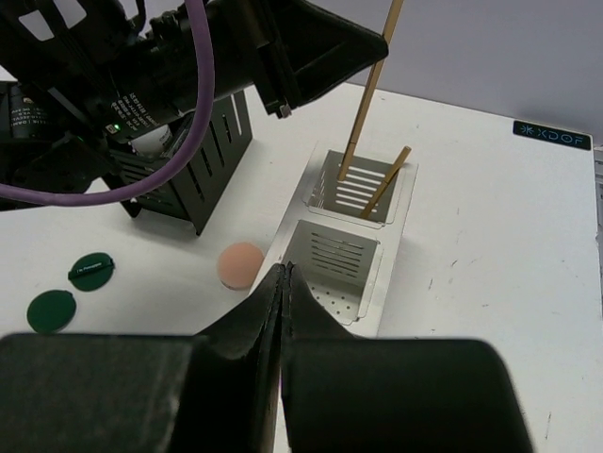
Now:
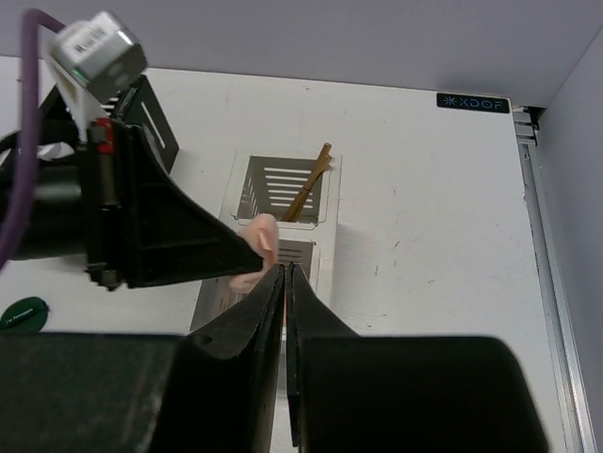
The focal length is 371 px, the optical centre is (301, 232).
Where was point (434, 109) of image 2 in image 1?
[510, 135]
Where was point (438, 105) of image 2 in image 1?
[514, 132]
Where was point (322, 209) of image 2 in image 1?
[391, 211]
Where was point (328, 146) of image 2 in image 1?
[407, 150]
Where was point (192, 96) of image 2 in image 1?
hidden
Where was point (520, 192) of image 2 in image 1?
[592, 231]
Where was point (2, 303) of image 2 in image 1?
[75, 253]
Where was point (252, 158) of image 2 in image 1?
[330, 152]
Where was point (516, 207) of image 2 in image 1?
[587, 246]
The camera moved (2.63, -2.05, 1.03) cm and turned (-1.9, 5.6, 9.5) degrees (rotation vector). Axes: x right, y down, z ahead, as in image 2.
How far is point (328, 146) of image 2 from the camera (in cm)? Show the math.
In image 1: (407, 150)
Lens distortion: small
Without the rotation = (407, 150) rotated by (1.9, -5.6, -9.5) degrees = (354, 126)
Parallax in x = 354 - 328 = 26 px
Pixels from centre = 354 - 301 = 53 px
Depth = (focal length · move right - pixels from centre · move ahead) / parallax = (371 · 2.63 - 53 · 1.03) / 26 = (975.73 - 54.59) / 26 = 921.14 / 26 = 35.4 cm
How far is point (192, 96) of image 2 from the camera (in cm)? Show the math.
In image 1: hidden, so can't triangulate
Depth by eye ≈ 60.9 cm
